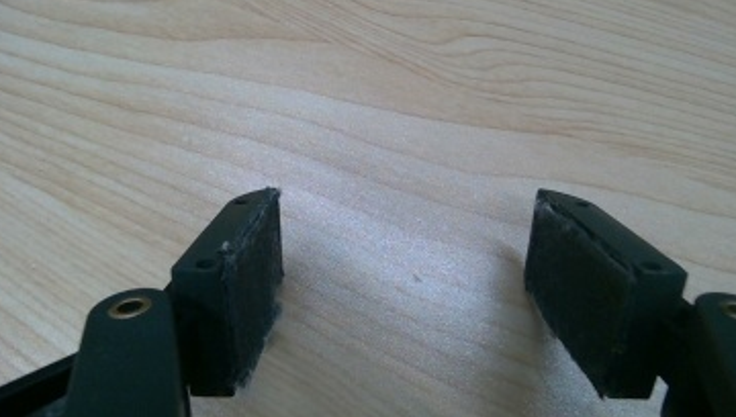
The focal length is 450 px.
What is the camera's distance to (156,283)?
0.104 meters

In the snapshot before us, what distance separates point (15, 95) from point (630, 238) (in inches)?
6.52

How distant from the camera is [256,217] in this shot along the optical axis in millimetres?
81

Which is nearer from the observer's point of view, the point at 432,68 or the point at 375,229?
the point at 375,229

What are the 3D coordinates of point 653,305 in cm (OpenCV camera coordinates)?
(4.2, 1.4, 6.5)

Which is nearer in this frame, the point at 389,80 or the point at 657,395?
the point at 657,395

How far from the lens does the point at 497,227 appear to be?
0.366ft

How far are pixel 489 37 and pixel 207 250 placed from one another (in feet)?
0.385

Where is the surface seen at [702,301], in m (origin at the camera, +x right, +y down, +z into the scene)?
(0.048, 0.013, 0.063)

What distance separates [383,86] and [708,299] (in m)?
0.097

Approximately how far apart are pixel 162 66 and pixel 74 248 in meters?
0.063

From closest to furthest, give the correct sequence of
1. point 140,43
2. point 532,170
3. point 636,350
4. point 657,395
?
1. point 636,350
2. point 657,395
3. point 532,170
4. point 140,43

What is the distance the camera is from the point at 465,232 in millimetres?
111

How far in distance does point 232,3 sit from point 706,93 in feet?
0.510

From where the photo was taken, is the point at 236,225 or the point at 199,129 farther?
the point at 199,129

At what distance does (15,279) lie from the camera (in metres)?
0.105

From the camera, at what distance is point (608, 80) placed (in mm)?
136

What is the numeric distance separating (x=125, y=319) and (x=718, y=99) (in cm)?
16.4

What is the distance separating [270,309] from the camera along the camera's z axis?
0.304 feet

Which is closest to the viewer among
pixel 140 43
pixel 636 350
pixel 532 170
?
pixel 636 350

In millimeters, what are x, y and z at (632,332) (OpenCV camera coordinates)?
(40, 19, 66)

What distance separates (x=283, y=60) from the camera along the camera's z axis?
5.49 inches

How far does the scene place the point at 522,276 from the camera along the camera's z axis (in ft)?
0.346
